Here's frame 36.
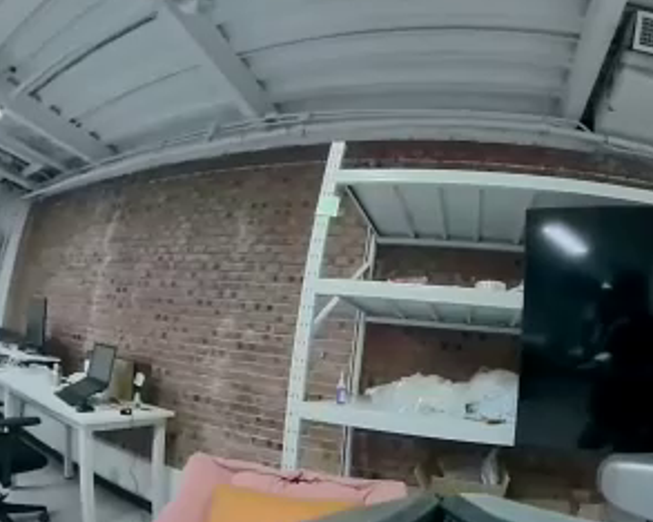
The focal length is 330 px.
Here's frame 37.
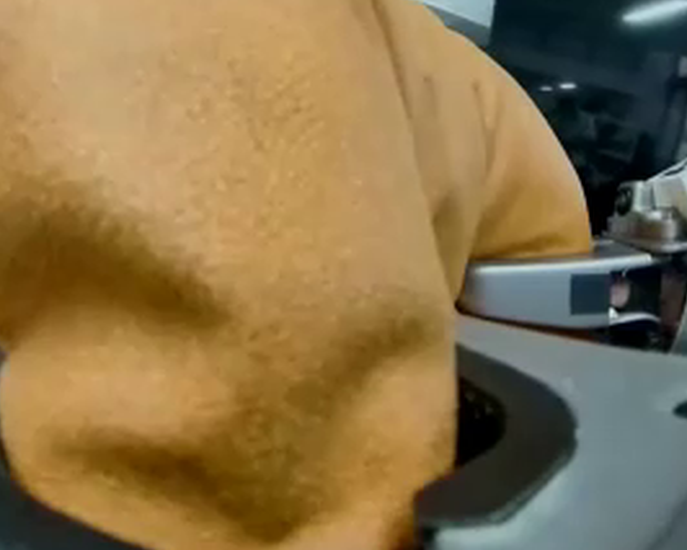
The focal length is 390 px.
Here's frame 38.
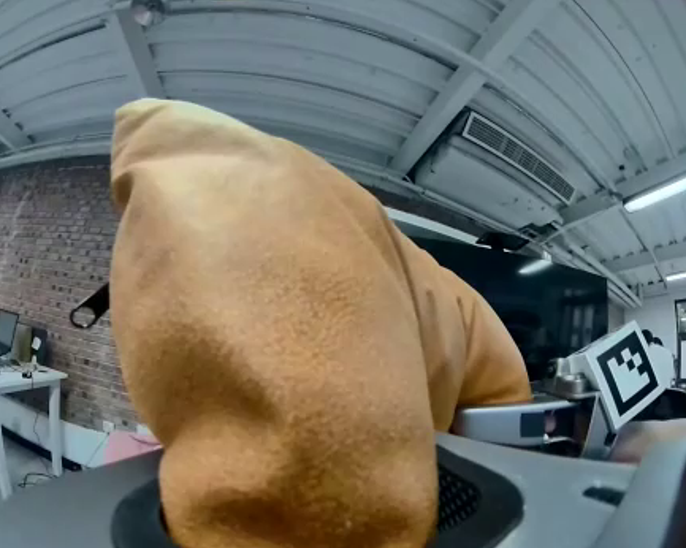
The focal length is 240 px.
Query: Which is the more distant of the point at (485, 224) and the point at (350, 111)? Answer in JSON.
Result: {"result": "point at (485, 224)"}
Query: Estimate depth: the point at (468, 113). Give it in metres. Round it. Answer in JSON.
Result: {"result_m": 1.4}
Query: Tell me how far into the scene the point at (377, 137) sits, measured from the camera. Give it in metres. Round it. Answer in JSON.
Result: {"result_m": 2.0}
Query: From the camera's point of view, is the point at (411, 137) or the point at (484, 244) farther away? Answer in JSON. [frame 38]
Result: {"result": "point at (411, 137)"}
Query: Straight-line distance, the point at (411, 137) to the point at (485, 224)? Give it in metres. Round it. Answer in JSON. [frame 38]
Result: {"result_m": 1.1}
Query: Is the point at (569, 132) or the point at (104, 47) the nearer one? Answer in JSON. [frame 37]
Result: {"result": "point at (104, 47)"}
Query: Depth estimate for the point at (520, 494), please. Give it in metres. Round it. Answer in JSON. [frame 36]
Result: {"result_m": 1.1}
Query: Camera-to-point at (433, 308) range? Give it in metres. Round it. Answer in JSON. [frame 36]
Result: {"result_m": 1.3}
